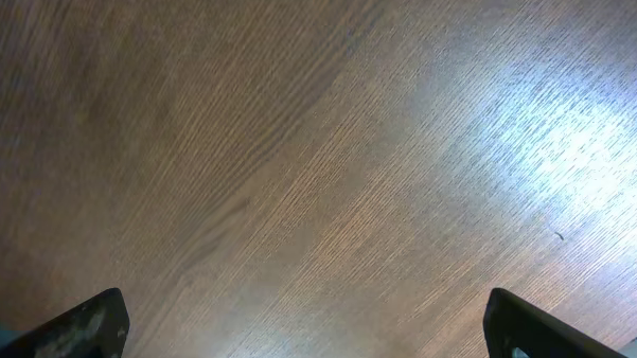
Along the optical axis, pixel (606, 334) lies beyond pixel (142, 22) by 10.5 cm.
The straight-line distance between pixel (142, 22) and pixel (535, 139) is 29.5 cm.
The depth of pixel (347, 46) is 23.7 cm.
The camera sees pixel (513, 124) at a depth of 25.9 cm.
